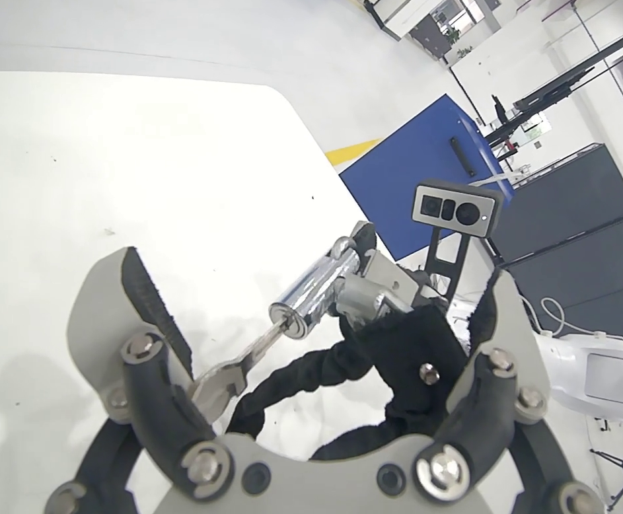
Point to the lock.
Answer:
(315,296)

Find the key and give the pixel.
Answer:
(222,380)

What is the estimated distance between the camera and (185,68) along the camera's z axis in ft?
4.685

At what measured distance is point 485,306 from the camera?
107mm

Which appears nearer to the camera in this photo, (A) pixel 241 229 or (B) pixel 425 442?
(B) pixel 425 442

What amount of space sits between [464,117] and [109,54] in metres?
1.323

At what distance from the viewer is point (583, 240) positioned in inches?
131.25

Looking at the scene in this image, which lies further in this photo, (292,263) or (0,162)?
(292,263)

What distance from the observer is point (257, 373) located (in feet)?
1.098

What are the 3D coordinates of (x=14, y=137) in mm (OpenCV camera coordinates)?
(-258, -103, 269)

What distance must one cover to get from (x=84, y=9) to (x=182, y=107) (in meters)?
1.248

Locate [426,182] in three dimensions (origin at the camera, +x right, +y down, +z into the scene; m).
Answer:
(0.096, -0.062, 0.259)

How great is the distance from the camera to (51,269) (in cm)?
25.1

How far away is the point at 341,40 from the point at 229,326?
3.915 metres

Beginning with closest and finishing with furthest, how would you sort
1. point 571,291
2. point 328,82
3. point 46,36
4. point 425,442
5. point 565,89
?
point 425,442
point 46,36
point 565,89
point 328,82
point 571,291

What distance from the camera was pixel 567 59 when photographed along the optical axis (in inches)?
178.59

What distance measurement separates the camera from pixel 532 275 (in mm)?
3736

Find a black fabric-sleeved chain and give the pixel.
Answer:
[411,351]

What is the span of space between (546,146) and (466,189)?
5951 mm

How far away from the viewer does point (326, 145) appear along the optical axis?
6.873 feet
